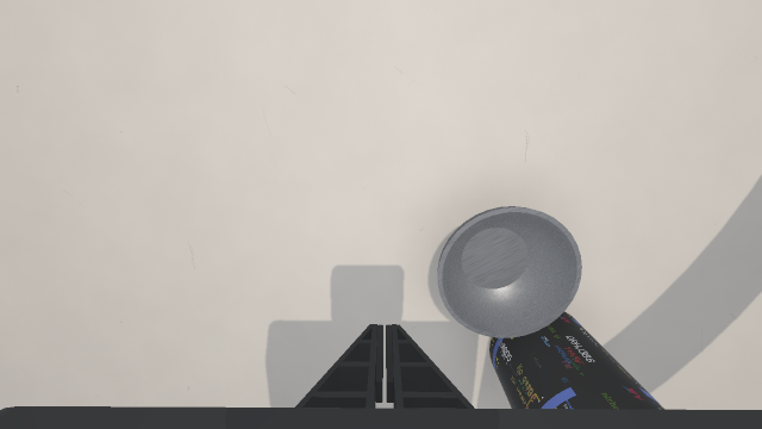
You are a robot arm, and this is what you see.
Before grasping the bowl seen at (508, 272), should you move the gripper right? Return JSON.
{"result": true}
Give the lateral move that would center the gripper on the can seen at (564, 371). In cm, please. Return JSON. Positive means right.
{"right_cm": 10.3}
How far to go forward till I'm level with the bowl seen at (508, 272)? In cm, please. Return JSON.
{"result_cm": 10.5}
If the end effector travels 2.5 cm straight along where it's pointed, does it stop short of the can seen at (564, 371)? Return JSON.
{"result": true}
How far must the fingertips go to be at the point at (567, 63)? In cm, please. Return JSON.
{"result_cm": 20.2}
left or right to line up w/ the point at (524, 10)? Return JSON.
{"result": "right"}
